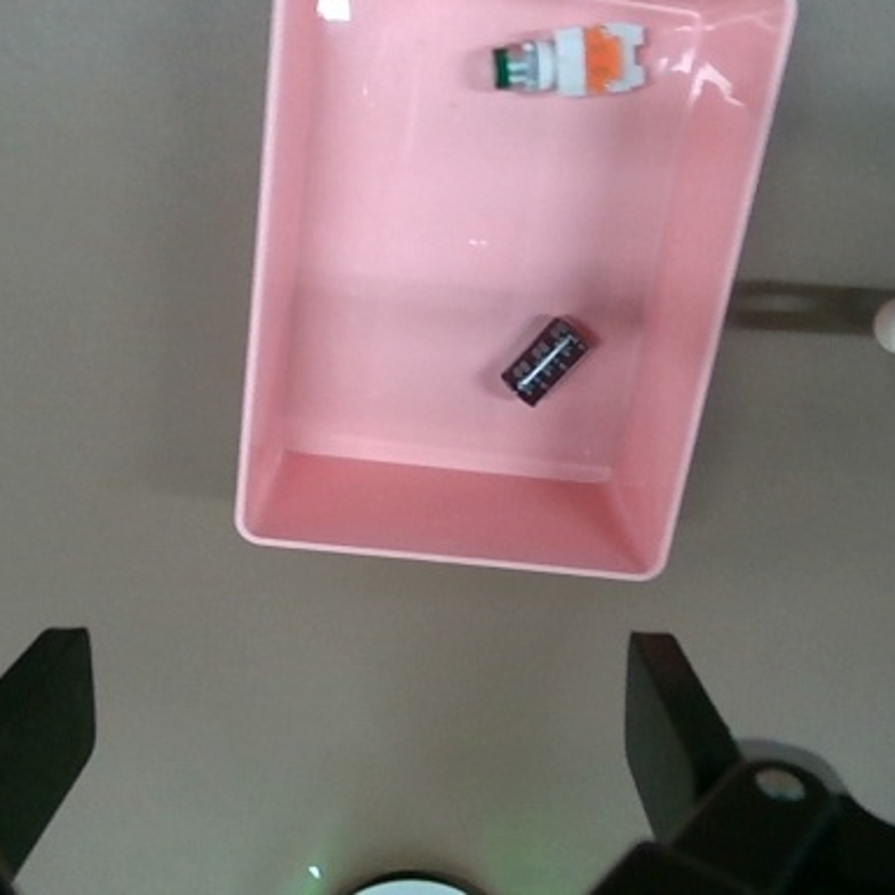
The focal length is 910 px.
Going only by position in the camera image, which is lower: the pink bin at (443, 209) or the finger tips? The finger tips
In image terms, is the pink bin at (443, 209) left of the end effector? No
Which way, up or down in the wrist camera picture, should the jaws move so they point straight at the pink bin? up
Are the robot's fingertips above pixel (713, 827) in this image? Yes
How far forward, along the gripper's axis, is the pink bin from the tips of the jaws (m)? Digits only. 0.392
